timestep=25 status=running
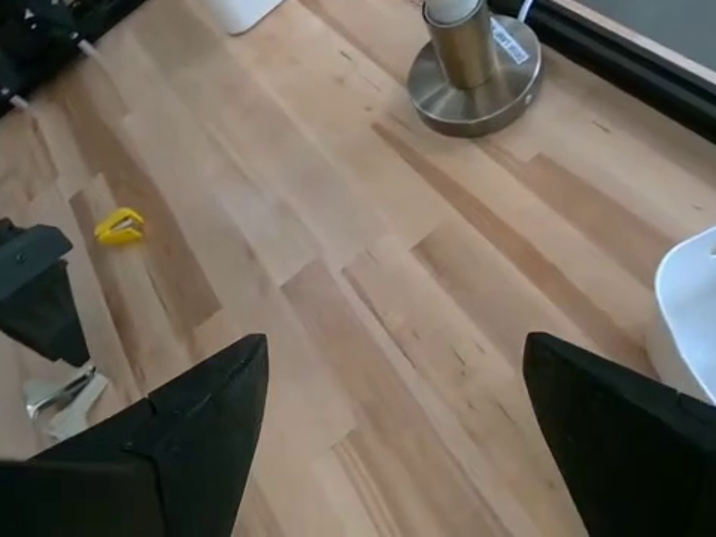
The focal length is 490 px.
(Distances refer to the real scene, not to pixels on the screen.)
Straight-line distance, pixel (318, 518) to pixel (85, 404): 8.1 inches.
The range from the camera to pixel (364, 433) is 11.6 inches.
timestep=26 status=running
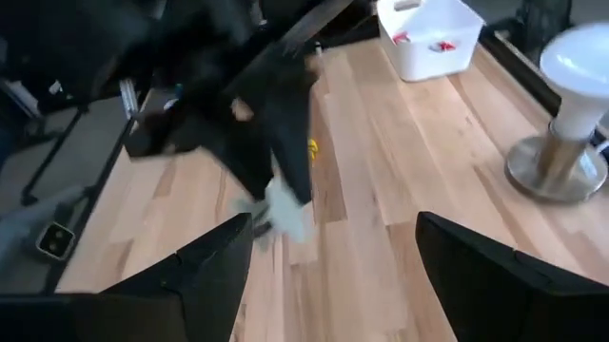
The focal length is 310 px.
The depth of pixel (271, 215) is 7.5 inches.
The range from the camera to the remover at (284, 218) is 7.6 inches.
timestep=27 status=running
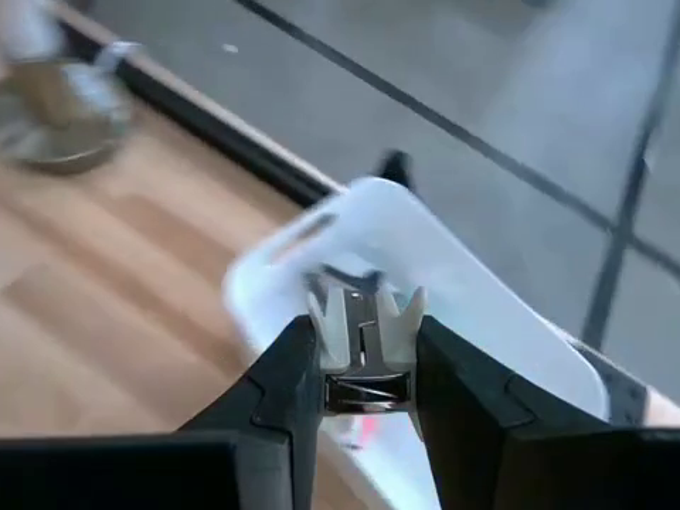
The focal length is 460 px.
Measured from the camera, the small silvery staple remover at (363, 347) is 3.9 inches away.
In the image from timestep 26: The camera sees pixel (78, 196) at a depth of 20.7 inches.
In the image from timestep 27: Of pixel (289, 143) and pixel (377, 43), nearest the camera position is pixel (289, 143).
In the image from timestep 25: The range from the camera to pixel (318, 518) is 11.2 inches.
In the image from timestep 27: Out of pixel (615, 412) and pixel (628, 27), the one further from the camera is pixel (628, 27).
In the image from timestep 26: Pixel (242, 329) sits 13.2 inches from the camera.
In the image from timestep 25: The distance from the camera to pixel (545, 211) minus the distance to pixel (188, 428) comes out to 9.8 inches.
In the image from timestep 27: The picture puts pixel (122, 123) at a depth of 13.6 inches.
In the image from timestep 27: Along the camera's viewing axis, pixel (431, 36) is 83.0 inches out.
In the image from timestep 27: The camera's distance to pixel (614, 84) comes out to 91.2 inches.
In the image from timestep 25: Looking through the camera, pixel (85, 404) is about 14.3 inches away.
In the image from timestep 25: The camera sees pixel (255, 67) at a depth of 18.7 inches.
